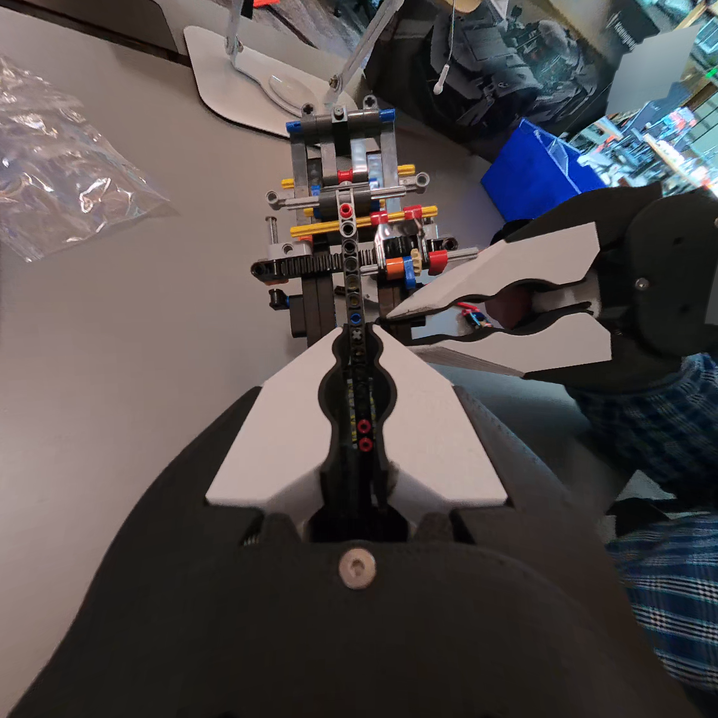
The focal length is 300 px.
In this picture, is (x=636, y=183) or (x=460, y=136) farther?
(x=636, y=183)

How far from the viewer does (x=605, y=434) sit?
33.3 cm

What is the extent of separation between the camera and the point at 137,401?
0.17 meters

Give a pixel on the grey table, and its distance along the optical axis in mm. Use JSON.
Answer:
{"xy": [155, 349], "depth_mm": 182}

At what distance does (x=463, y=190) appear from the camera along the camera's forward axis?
1.669 ft

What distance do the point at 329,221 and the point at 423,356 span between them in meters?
0.08

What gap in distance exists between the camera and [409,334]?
0.498 ft

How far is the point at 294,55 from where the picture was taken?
444 mm

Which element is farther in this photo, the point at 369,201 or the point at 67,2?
the point at 67,2

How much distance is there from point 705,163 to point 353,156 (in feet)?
24.57

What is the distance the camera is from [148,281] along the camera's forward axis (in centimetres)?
19.8

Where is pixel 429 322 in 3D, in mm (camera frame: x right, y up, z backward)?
(73, 38, -314)

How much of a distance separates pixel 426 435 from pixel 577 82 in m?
0.77

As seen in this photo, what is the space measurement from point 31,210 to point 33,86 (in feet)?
0.40

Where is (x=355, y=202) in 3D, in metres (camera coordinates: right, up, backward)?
(-0.002, 0.075, -0.145)

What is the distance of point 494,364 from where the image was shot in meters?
0.14

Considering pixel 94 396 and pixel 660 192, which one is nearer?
pixel 660 192

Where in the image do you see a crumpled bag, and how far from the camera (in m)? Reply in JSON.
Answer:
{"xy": [58, 163], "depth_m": 0.203}

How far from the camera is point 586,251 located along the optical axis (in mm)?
139

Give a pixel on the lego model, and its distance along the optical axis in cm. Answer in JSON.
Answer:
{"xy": [349, 217], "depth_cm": 13.8}
